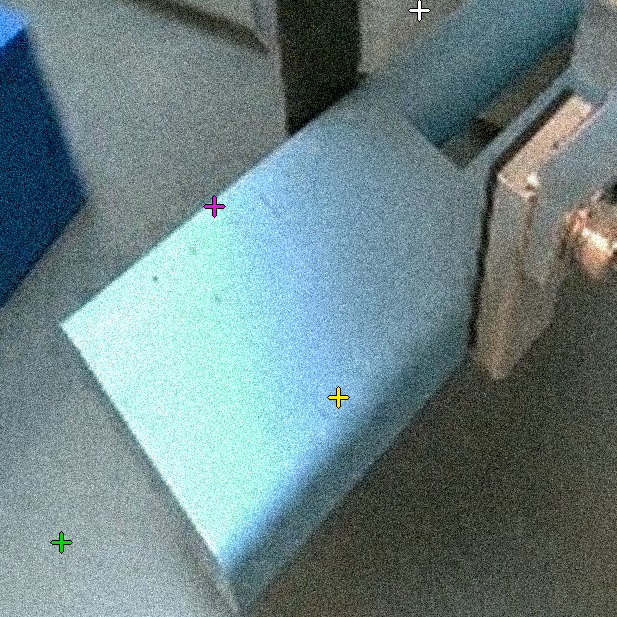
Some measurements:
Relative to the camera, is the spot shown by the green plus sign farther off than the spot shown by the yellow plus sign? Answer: yes
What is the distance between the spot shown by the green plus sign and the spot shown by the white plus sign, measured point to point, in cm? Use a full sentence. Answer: The Euclidean distance from the spot shown by the green plus sign to the spot shown by the white plus sign measures 17.1 cm.
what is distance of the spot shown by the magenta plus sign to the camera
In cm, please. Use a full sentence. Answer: In this image, the depth of the spot shown by the magenta plus sign is roughly 14.0 cm.
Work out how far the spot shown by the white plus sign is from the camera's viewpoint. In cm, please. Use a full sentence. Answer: The depth of the spot shown by the white plus sign is 23.4 cm.
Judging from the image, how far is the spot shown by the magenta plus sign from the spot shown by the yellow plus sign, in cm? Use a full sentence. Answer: As the crow flies, the spot shown by the magenta plus sign to the spot shown by the yellow plus sign is 4.3 cm.
